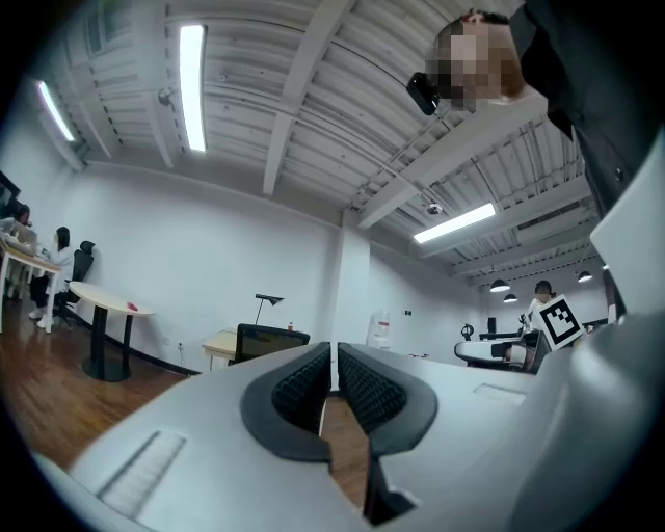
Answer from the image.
Is the spot at pixel x=388, y=316 nearer to the point the photo was taken from than the spot at pixel x=250, y=269? True or false?
False.
depth of the spot at pixel x=242, y=182
2.13 m.
Depth estimate for the spot at pixel x=415, y=187, please.
1.62 m.
Range to the spot at pixel x=441, y=277?
3.91 m.
How far is the spot at pixel x=306, y=189 away from the spot at pixel x=401, y=335?
3.33 m.
Is distance camera to the spot at pixel x=306, y=189 smaller than 1 m? True or false?
False.
